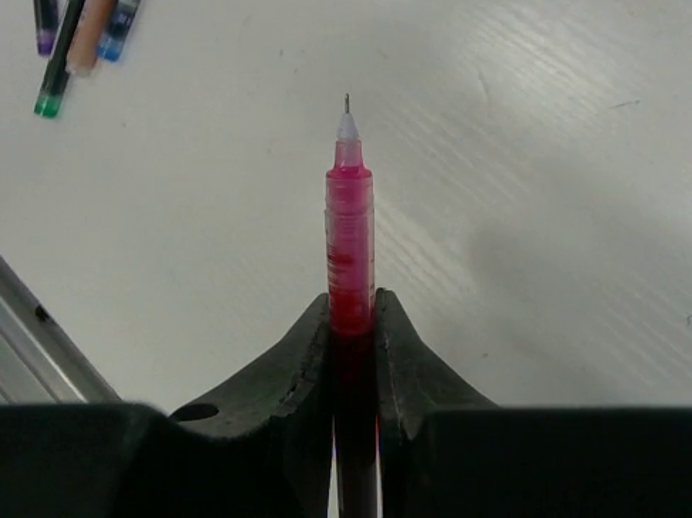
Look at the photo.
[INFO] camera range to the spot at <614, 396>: 19 centimeters
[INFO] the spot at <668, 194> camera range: 17 centimeters
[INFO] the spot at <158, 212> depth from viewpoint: 27 centimeters
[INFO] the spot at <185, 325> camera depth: 27 centimeters
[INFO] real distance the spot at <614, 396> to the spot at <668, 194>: 7 centimeters
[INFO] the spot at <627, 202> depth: 18 centimeters
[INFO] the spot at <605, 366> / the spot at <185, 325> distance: 18 centimeters
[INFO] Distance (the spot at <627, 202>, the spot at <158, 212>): 20 centimeters
